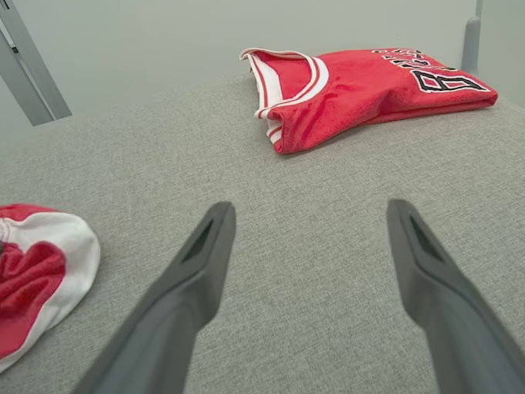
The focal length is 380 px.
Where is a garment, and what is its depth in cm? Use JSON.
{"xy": [332, 91], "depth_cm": 34.6}
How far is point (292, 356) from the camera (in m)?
0.196
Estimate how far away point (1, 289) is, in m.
0.201
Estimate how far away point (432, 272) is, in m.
0.081
